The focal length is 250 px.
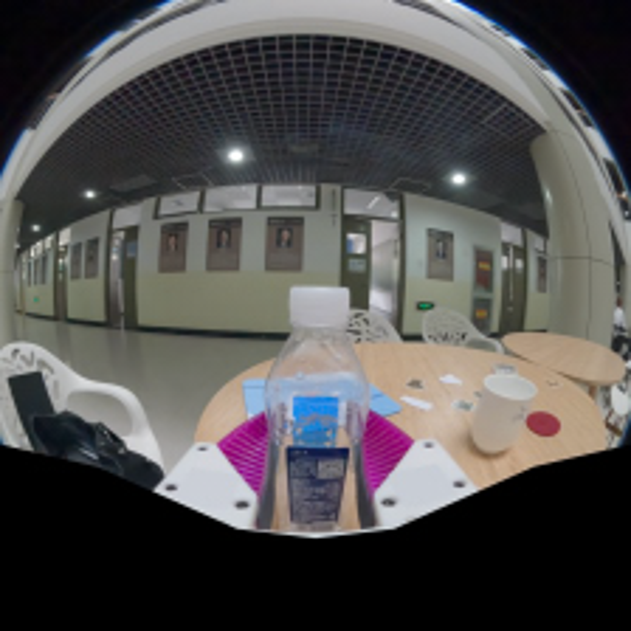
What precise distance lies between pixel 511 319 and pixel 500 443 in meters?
6.20

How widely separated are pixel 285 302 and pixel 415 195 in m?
3.05

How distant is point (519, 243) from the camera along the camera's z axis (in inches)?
164.35

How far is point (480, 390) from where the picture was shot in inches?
17.09

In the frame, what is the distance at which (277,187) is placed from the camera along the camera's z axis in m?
3.72

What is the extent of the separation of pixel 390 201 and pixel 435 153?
176.9 cm

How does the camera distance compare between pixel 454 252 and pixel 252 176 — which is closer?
pixel 252 176

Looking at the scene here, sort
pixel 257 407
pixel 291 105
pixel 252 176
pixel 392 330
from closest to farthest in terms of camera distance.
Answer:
pixel 257 407
pixel 392 330
pixel 291 105
pixel 252 176

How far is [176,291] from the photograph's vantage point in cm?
388.9

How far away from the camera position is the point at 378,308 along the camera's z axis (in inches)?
168.74

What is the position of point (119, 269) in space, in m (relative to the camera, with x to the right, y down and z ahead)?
(-3.943, -0.914, 3.690)

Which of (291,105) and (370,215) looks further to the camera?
(370,215)

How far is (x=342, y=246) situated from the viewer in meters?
3.98

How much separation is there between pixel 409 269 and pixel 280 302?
2337 mm

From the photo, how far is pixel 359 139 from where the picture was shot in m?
2.16

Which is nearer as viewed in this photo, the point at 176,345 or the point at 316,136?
the point at 316,136

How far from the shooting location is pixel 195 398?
1930 millimetres

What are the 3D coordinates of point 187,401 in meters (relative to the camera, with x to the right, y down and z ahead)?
(-1.124, 0.760, 1.849)

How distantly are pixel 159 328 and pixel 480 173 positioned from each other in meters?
5.87

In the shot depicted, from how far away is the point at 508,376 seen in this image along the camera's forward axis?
0.27 meters

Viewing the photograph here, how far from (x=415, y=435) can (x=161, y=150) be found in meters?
3.25

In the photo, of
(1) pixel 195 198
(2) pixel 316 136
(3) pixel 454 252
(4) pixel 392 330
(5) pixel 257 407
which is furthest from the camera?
(3) pixel 454 252

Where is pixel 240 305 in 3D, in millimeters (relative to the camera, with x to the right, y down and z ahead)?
(-1263, -149, 4027)
